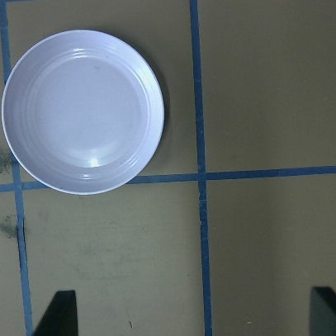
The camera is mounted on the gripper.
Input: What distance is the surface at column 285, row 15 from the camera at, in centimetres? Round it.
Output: 46
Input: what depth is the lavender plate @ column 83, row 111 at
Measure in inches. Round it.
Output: 19
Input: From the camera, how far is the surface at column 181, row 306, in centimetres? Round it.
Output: 51
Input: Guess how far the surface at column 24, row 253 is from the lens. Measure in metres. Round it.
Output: 0.51
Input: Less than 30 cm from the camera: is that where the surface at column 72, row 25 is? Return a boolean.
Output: False
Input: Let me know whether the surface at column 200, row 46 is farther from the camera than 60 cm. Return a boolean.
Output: False
